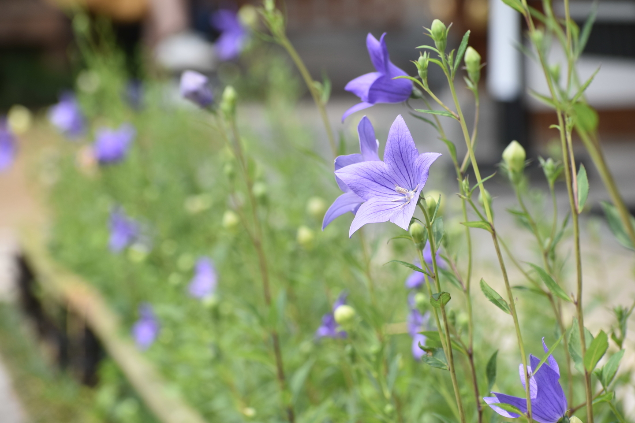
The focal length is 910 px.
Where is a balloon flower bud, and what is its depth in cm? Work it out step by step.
Pixel: (514, 159)
Endpoints: (513, 141), (515, 180)
Size in the image = √((515 − 513)² + (180 − 141)²) = 39 px
Physical size ≈ 2.0 cm
Depth = focal length × physical size / size in the image = 910 × 2.0 / 39 = 46.7 cm
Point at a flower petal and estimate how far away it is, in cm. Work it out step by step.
Pixel: (402, 155)
Endpoints: (397, 116), (409, 190)
Size in the image = √((409 − 397)² + (190 − 116)²) = 75 px
Physical size ≈ 3.6 cm
Depth = focal length × physical size / size in the image = 910 × 3.6 / 75 = 43.7 cm
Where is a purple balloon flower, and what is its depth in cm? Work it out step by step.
Pixel: (389, 180)
Endpoints: (352, 235), (411, 136)
Size in the image = √((411 − 352)² + (235 − 136)²) = 115 px
Physical size ≈ 5.7 cm
Depth = focal length × physical size / size in the image = 910 × 5.7 / 115 = 45.1 cm
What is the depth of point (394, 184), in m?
0.453
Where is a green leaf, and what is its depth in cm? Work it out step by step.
Pixel: (582, 187)
Endpoints: (580, 212), (583, 164)
Size in the image = √((583 − 580)² + (212 − 164)²) = 48 px
Physical size ≈ 2.4 cm
Depth = focal length × physical size / size in the image = 910 × 2.4 / 48 = 45.5 cm
